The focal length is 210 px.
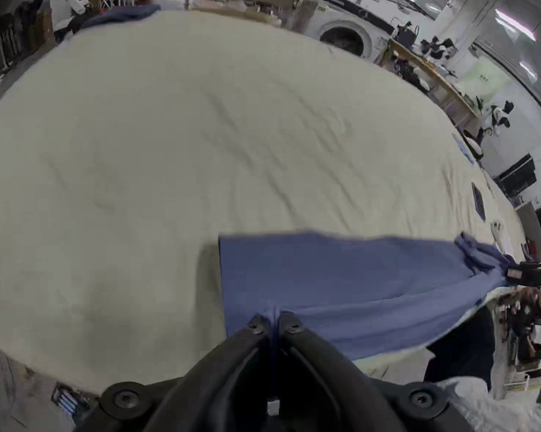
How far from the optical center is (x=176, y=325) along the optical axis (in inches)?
6.11

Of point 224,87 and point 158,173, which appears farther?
point 224,87

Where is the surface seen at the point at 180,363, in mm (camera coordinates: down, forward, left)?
(128, 141, 79)

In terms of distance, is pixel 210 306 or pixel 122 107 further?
pixel 122 107

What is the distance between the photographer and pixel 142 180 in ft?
0.664

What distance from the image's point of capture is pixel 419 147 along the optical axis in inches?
19.29

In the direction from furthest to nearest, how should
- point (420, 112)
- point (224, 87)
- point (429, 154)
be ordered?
1. point (420, 112)
2. point (429, 154)
3. point (224, 87)

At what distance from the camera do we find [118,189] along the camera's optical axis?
18.8cm

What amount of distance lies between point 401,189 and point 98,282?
0.483 m

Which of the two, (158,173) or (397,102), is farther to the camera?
(397,102)

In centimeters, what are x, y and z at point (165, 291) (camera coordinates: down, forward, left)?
(6.8, 16.5, 9.5)

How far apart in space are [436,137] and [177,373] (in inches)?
38.87

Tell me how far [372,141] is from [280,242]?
335 millimetres

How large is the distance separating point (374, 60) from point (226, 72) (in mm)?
1562

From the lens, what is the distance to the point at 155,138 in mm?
230

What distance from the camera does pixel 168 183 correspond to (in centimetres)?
21.1

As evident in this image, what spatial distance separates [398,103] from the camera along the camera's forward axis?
61.5 centimetres

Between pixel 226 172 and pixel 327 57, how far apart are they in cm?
69.8

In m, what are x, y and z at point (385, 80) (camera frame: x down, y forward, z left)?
(-0.621, 0.728, -0.522)

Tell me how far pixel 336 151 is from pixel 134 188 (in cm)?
30.5

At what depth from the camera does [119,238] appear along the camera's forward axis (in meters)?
0.169

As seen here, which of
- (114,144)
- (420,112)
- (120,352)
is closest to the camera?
(120,352)

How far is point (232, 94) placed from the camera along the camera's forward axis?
316 mm
